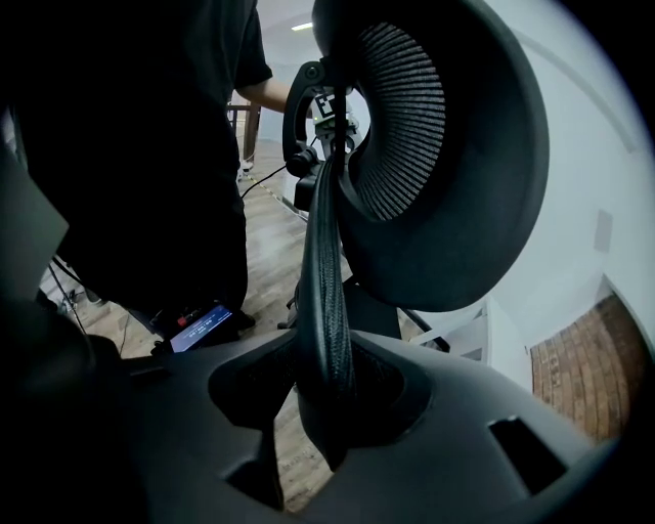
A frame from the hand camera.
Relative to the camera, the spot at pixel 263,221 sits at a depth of 1608 mm.
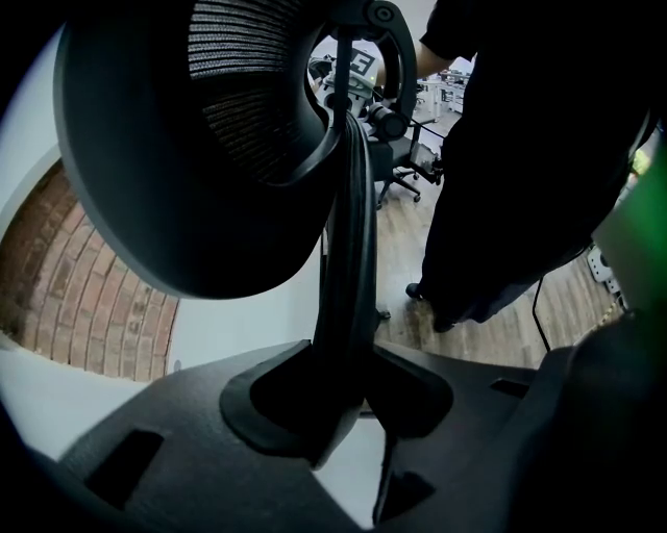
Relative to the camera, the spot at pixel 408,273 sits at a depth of 1077 mm.
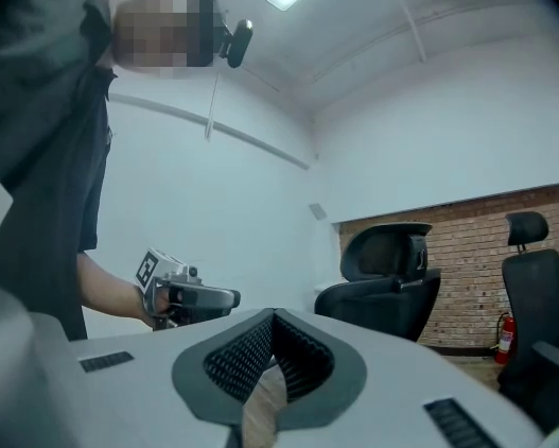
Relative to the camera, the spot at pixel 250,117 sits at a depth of 1461 mm.
